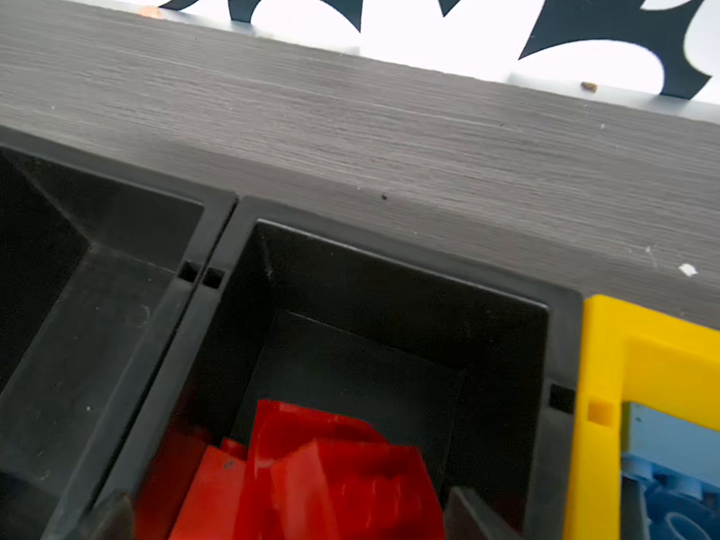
how far point (381, 280) from point (599, 356)
I need it in centimeters. Round it. Digits only.
Answer: 7
in the picture how much farther away point (12, 272) is than the blurred red brick located at (361, 477)
I need it in centimeters. Round it. Digits only.
Answer: 5
Judging by depth only, is the yellow bin located at (719, 370) nearer to the viewer than point (682, 170)?
Answer: yes
what's the real distance point (504, 44) to the yellow bin located at (719, 370)
I need it in centimeters. Round it. Digits only.
Answer: 26
How far does the camera sit from point (504, 44)? I need it in centimeters. Round it. Digits only.
Answer: 32
Point (381, 280) vs point (324, 453), which is nearer the lens?
Answer: point (324, 453)
What's the 3D distance point (324, 453) to point (682, 170)? I need it in centimeters. Round it. Digits only.
Answer: 28
Camera-to-point (165, 458) range? I need it in centimeters. Round it. Digits only.
Answer: 11
